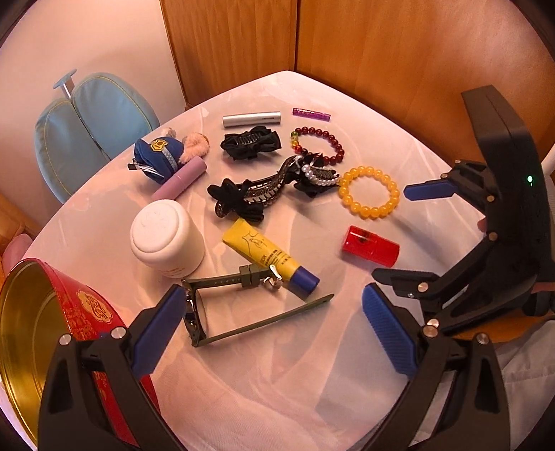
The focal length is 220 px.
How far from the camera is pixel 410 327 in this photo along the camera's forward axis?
70 mm

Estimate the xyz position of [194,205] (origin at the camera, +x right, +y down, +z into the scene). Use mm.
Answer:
(-93, -22, 231)

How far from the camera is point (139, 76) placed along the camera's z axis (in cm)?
67.1

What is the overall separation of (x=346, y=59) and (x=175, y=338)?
1.668 feet

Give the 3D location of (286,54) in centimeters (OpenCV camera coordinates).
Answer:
(2.2, -38.3, 38.1)

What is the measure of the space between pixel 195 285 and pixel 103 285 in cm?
13.5

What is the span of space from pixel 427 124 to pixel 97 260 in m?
0.544

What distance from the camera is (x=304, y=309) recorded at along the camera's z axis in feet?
0.568

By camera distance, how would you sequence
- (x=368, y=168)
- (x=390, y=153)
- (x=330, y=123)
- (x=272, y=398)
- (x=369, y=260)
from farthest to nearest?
(x=330, y=123), (x=390, y=153), (x=368, y=168), (x=369, y=260), (x=272, y=398)

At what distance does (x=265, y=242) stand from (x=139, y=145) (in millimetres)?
179

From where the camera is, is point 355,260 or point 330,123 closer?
point 355,260

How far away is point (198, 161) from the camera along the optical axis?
23.5 cm

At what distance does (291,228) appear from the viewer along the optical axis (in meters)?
0.219

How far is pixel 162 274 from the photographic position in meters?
0.178

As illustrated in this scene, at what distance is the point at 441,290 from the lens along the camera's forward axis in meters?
0.099

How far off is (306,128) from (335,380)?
11.79 inches

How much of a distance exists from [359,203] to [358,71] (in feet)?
0.980

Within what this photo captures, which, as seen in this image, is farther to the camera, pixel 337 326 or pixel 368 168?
pixel 368 168

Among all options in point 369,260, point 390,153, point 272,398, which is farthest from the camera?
point 390,153

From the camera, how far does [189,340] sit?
0.544 feet

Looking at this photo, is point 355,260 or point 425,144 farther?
point 425,144

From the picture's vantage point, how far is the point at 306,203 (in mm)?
232

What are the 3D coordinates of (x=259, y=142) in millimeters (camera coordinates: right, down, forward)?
(-21, -98, 243)
